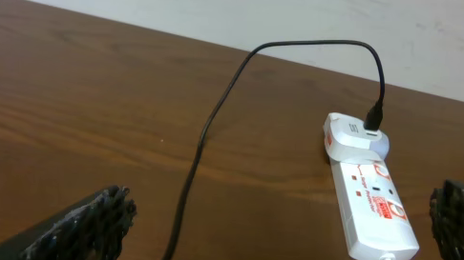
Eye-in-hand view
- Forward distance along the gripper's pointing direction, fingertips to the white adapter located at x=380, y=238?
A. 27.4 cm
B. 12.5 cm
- B.
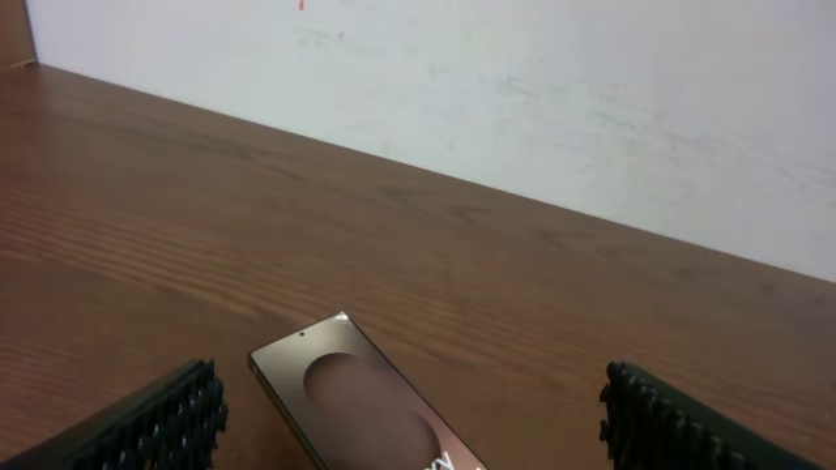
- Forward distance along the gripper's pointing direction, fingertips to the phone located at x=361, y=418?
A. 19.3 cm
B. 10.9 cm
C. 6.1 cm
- B.
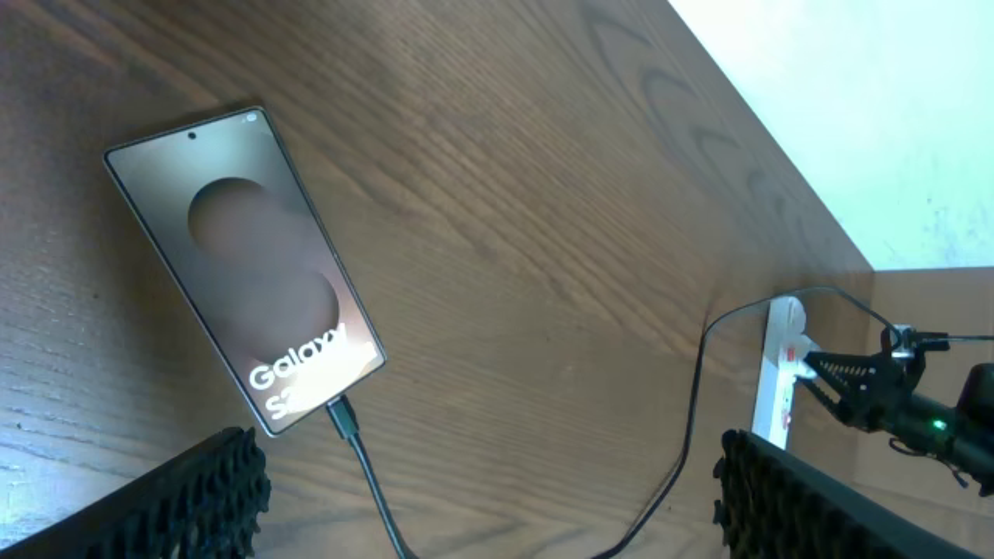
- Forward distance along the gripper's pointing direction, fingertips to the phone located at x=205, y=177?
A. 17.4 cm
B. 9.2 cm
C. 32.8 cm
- A.
